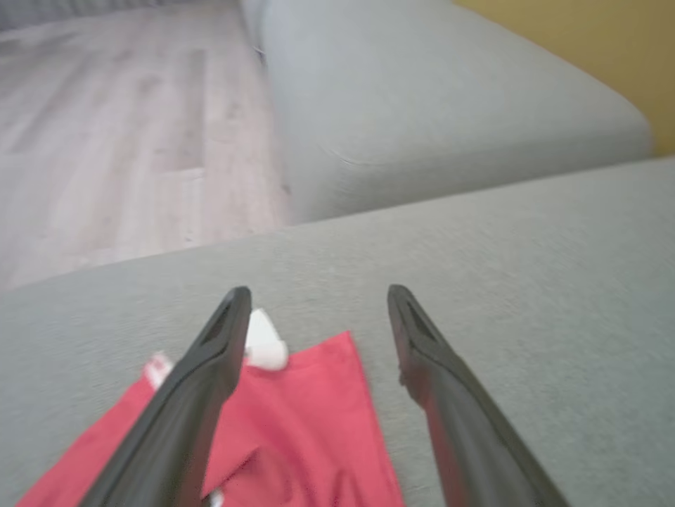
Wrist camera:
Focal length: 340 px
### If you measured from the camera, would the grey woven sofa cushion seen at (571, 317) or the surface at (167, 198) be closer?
That's the grey woven sofa cushion seen at (571, 317).

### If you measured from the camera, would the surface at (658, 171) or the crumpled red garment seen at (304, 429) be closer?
That's the crumpled red garment seen at (304, 429).

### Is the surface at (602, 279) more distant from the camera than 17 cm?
yes

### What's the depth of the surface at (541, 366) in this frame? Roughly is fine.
The depth is 9 in.

